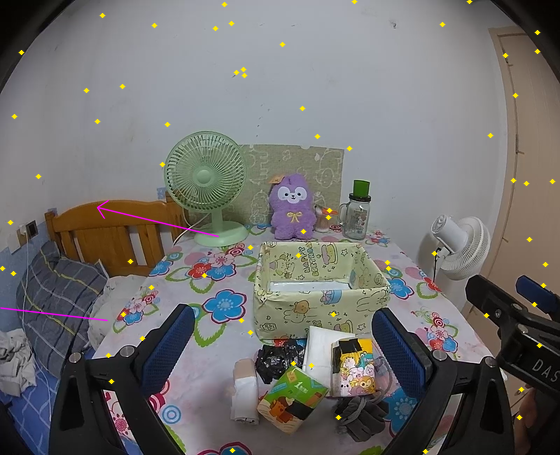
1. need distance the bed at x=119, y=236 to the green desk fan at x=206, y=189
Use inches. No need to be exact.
~22 inches.
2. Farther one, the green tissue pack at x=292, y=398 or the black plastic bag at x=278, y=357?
The black plastic bag.
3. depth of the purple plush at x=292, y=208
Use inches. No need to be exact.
~25 inches.
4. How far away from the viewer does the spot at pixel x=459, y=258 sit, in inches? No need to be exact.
~25 inches.
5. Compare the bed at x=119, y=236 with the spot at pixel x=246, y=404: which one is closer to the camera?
The spot at pixel x=246, y=404.
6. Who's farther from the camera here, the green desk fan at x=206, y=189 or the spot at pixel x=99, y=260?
The spot at pixel x=99, y=260.
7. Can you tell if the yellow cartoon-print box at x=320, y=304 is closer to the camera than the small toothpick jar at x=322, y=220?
Yes.
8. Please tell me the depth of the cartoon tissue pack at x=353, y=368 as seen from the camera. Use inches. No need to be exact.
~8 inches.
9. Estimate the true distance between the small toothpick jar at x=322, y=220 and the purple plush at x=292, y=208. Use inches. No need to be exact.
~5 inches.
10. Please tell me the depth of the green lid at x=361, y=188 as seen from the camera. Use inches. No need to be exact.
~24 inches.
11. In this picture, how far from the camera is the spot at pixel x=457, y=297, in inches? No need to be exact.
~42 inches.
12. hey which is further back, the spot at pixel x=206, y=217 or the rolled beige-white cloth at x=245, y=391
The spot at pixel x=206, y=217.
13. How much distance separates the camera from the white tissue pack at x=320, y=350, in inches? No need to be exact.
~10 inches.
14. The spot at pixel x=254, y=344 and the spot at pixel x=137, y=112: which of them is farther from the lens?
The spot at pixel x=137, y=112.
